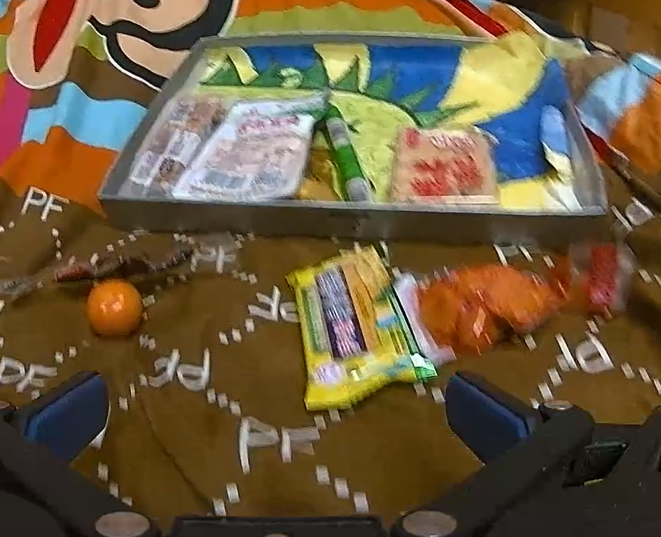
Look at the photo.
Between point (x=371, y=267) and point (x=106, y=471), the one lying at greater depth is point (x=371, y=267).
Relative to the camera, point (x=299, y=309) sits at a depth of 27.5 cm.
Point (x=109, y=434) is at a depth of 20.3 cm.
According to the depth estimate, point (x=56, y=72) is 46.1 cm from the camera.
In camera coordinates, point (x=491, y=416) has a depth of 10.4 cm.
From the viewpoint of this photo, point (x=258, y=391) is 22.8 cm away.
